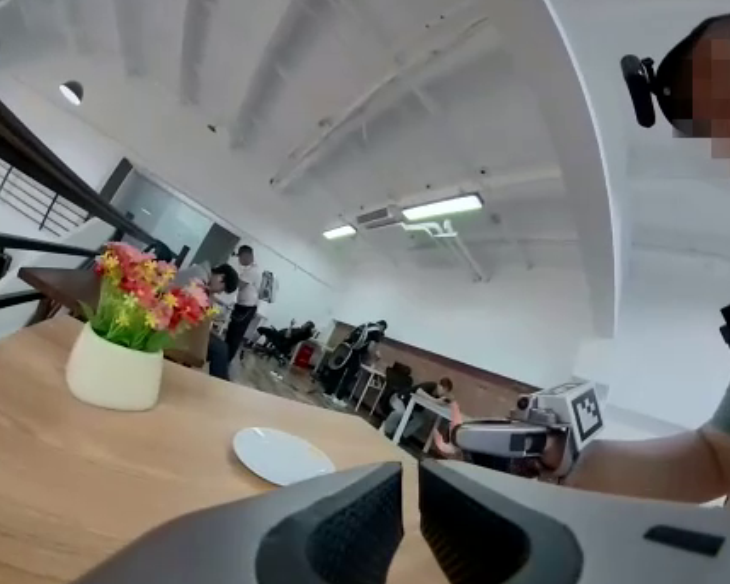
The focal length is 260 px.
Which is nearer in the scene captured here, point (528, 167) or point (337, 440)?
point (337, 440)

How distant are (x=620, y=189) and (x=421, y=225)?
232.8 centimetres

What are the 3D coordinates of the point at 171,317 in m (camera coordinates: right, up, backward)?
(-0.225, -0.023, -0.268)

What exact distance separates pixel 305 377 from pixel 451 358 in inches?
114.36

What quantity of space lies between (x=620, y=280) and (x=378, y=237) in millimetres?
4170

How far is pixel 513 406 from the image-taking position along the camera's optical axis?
2662mm

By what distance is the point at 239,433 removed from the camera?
33.1 cm

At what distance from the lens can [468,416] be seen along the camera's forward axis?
3.032 m

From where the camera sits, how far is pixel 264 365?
4.369 metres

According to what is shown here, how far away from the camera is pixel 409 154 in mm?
3190

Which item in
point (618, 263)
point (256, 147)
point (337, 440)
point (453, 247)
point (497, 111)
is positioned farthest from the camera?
point (256, 147)

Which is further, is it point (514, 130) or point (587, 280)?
point (514, 130)

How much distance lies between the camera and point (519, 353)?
2.848 m

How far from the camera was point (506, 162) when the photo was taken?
2459mm

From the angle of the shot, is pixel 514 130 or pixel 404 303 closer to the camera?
pixel 514 130

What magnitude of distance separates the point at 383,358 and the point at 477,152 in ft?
12.040

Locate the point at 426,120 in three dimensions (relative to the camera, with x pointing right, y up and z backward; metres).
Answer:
(0.617, 1.938, -2.602)

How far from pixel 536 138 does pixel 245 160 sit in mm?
5664

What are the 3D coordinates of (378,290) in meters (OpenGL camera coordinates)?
(0.295, 0.041, -5.681)

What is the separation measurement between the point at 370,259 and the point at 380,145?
10.989 feet

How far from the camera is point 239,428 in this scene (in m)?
0.364

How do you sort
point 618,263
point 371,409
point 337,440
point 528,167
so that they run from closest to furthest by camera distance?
1. point 337,440
2. point 618,263
3. point 528,167
4. point 371,409

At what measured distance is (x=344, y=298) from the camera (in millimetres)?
6550
